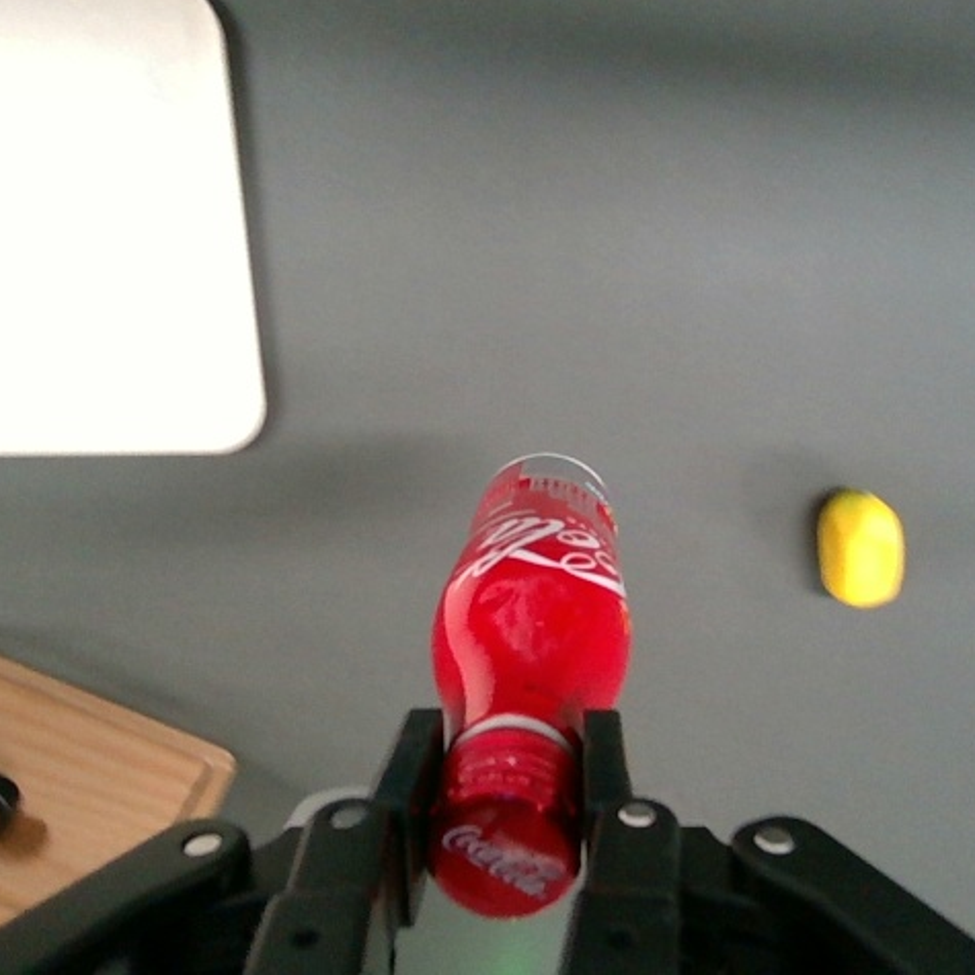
Before the grasp: does the small yellow lemon-like fruit fit within a 0.1 m grip aperture?
[A] Yes
[B] No
A
Out of the tray and the bottle, which one is the farther away?
[A] the tray
[B] the bottle
A
Kindly provide the distance between the bottle at x=532, y=606 and the small yellow lemon-like fruit at x=859, y=547.
[A] 0.576 m
[B] 0.848 m
[C] 0.391 m
[D] 0.266 m
C
